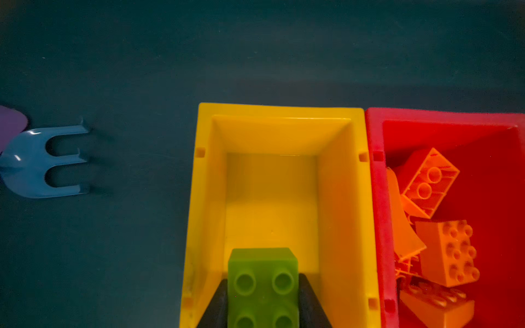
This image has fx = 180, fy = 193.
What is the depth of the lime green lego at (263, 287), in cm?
7.6
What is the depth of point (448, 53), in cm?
24.1
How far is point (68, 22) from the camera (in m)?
0.235
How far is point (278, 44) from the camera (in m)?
0.237
